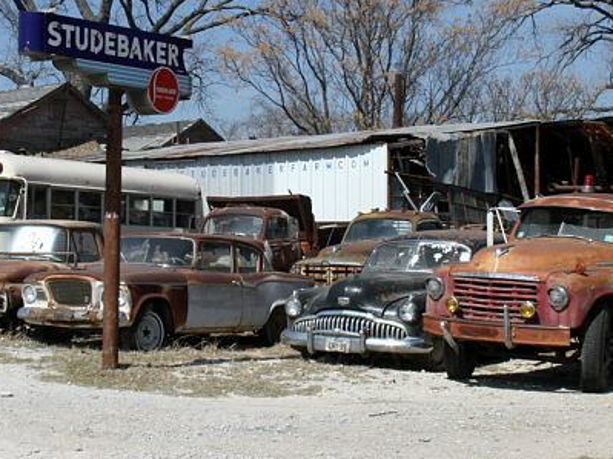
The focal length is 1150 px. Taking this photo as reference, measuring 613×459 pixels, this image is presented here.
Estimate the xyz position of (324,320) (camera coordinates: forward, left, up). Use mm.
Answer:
(13268, -209, -1040)

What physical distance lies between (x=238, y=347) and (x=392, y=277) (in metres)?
2.91

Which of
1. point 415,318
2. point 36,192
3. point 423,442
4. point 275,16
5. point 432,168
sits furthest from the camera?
point 275,16

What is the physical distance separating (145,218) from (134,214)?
0.41 metres

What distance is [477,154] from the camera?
23.8 m

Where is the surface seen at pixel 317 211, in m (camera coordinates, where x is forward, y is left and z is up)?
(25.00, -0.23, 0.40)

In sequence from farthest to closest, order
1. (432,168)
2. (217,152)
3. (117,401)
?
1. (217,152)
2. (432,168)
3. (117,401)

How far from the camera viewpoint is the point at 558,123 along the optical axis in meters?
23.4

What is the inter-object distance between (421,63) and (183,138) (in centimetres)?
910

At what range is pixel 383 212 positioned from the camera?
19718 mm

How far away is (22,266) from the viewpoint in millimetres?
15153

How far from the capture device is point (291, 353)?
1485 centimetres

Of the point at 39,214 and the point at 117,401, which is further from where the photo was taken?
the point at 39,214

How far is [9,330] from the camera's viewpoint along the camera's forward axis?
51.5 ft

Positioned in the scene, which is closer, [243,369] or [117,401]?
[117,401]

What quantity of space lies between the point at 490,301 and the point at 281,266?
8953 mm

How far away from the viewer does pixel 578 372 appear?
13179mm

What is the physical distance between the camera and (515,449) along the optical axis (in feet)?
28.3

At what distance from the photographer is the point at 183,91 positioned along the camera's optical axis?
13.4 metres

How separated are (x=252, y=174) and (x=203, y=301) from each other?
38.0 ft

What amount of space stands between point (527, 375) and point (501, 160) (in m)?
12.3

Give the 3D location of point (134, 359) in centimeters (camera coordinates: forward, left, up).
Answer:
(1325, 199, -151)

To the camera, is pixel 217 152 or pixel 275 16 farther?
pixel 275 16
